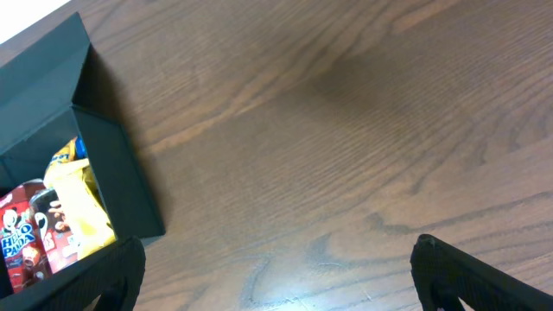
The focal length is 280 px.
<question>How far does the camera sit from the surface at (x=284, y=248)? In millimeters, please. Just the number.</question>
<answer>323</answer>
<question>camera to the surface at (x=332, y=144) distance pls
In millimeters, please. Just the number.</question>
<answer>332</answer>
<question>So how far away from us is the surface at (x=258, y=158) in this picture? In millimeters, please. Just the number.</question>
<answer>351</answer>
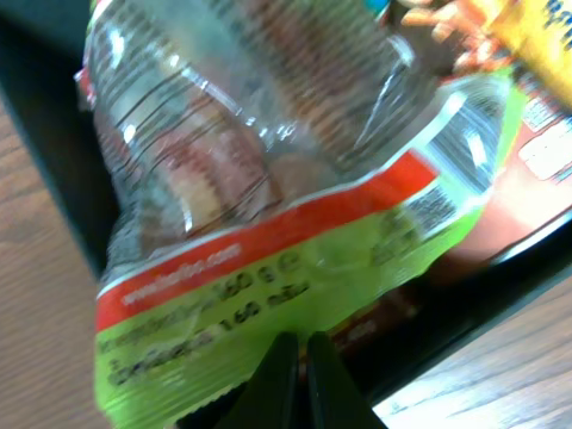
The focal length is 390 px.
<question>How far does the camera sit from the surface at (x=24, y=98)? In millimeters, please. Just the number.</question>
<answer>125</answer>
<question>camera to the surface at (x=480, y=51) distance pls
In millimeters, please. Just the number.</question>
<answer>107</answer>
<question>So how far away from us is the surface at (x=14, y=342) in this picture? In millimeters, please. Just the number.</question>
<answer>192</answer>
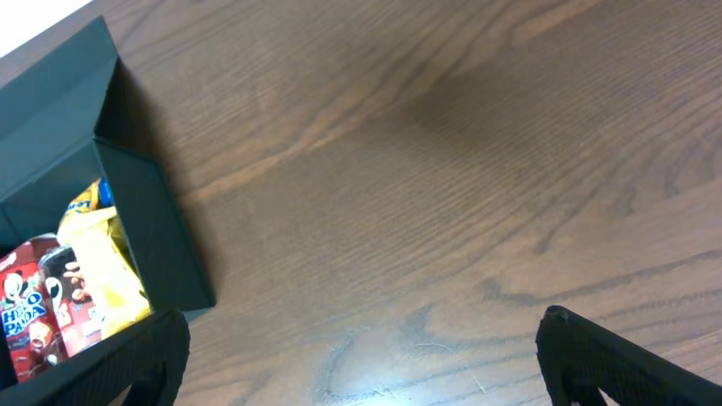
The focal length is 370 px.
<question>How far does the camera sit from the surface at (x=225, y=197)? In millimeters, please. Just the number.</question>
<answer>382</answer>
<question>camera to the surface at (x=63, y=100) distance pls
In millimeters, please. Just the number.</question>
<answer>444</answer>
<question>So how far away from us is the surface at (x=487, y=277) in this picture? In millimeters, please. Just the number.</question>
<answer>307</answer>
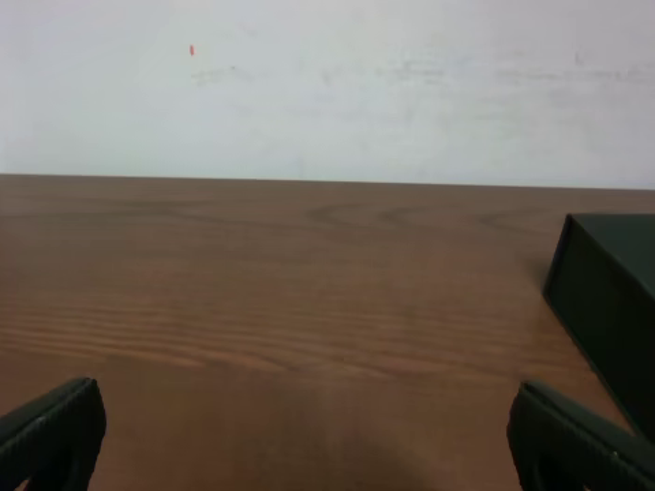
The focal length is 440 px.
<question>How far does the camera sit from the surface at (x=304, y=362)? In millimeters, please. Just the number.</question>
<answer>326</answer>
<question>camera to the surface at (x=491, y=243) distance pls
In millimeters, please. Just the number.</question>
<answer>476</answer>
<question>So how far away from us is the surface at (x=486, y=143) in this picture? In millimeters, please. Just the number.</question>
<answer>596</answer>
